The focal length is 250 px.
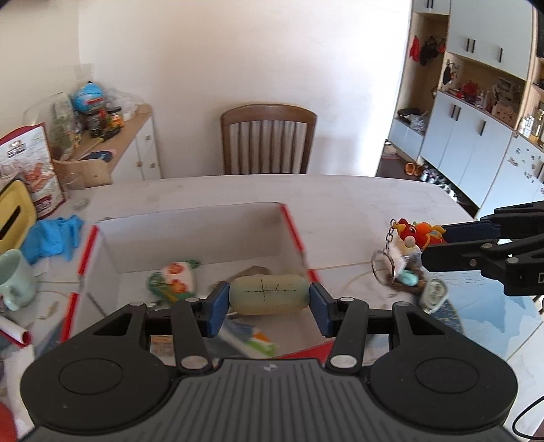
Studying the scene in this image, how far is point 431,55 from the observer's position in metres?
2.042

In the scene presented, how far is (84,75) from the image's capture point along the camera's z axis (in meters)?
0.764

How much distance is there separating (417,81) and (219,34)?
2.747m

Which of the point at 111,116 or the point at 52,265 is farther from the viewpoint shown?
the point at 111,116

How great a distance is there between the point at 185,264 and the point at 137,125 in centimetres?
79.6

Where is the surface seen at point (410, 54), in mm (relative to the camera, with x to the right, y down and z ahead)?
(1665, -2048, 2163)

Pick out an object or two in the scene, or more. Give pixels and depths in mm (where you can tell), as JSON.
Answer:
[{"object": "white table", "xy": [340, 197], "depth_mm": 580}, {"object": "mint mug", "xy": [13, 278]}, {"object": "open red-and-white box", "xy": [190, 234], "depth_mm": 358}, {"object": "pale green oval case", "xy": [269, 294], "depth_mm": 141}, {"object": "round tin", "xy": [432, 292], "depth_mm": 367}, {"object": "floral pouch", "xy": [173, 280], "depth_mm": 324}]

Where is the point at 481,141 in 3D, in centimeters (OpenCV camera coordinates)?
(185.3, -74.6, 156.2)

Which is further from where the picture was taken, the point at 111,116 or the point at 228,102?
the point at 228,102

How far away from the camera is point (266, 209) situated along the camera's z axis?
1.175 ft

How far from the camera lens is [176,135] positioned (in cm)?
112.8

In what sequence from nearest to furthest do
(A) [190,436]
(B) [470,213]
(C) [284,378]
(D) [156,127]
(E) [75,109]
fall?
(A) [190,436], (C) [284,378], (E) [75,109], (D) [156,127], (B) [470,213]

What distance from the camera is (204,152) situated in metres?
1.219

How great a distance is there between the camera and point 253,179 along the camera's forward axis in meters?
0.613

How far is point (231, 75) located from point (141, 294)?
1.024 metres

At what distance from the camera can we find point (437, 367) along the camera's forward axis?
0.163ft

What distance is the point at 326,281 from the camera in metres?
0.398

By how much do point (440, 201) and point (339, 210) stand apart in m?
0.356
